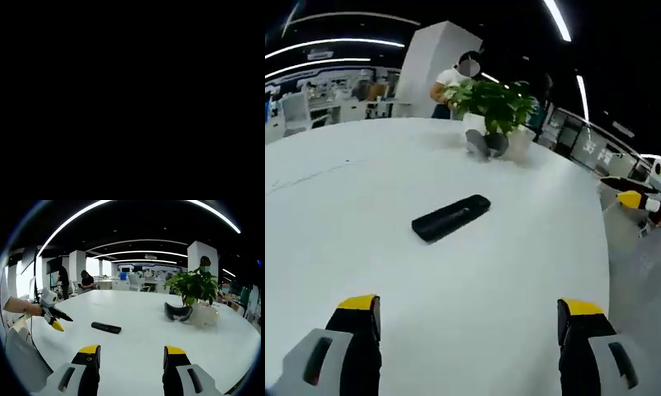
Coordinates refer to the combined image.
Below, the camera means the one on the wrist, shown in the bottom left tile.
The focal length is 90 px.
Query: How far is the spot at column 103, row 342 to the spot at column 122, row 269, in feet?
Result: approx 17 feet
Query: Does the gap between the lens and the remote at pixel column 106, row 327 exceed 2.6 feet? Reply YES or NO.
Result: NO
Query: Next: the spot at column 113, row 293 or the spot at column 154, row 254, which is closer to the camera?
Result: Should be the spot at column 113, row 293.
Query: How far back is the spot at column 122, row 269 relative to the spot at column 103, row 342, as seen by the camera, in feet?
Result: Approximately 16 feet.
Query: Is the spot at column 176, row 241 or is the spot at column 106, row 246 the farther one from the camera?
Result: Probably the spot at column 106, row 246.
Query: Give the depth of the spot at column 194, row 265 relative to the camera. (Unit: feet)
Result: The spot at column 194, row 265 sits about 7 feet away.
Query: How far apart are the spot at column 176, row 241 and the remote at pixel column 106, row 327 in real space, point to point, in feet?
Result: Straight line: 12 feet.
